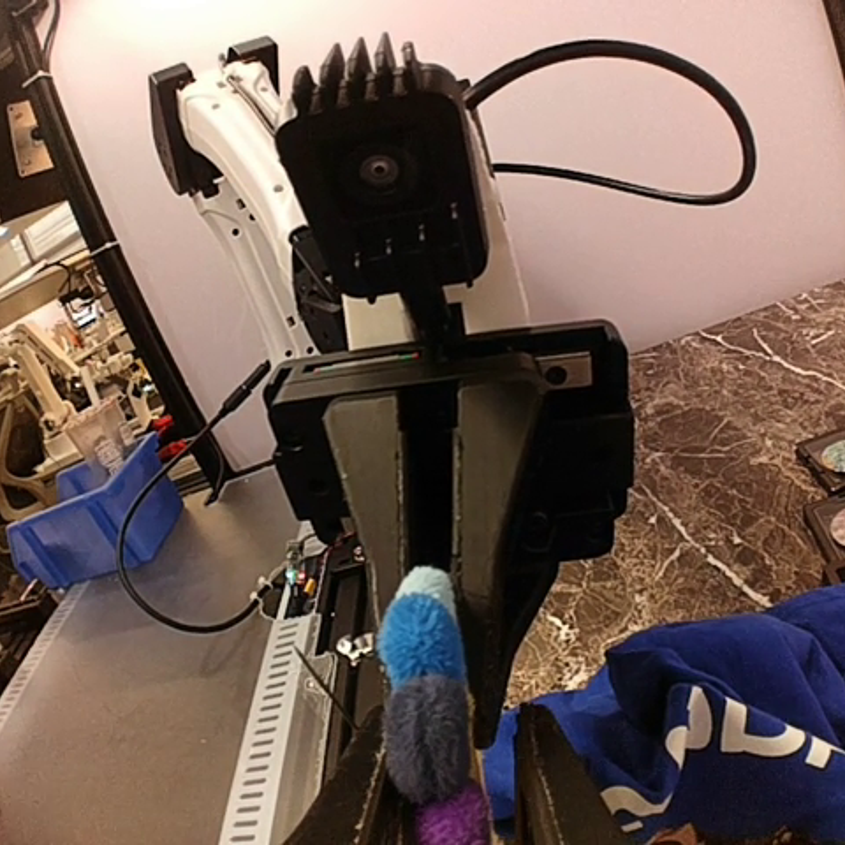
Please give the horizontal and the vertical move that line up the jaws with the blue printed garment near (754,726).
84 mm to the right, then 54 mm down
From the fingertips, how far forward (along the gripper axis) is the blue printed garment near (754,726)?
31 mm
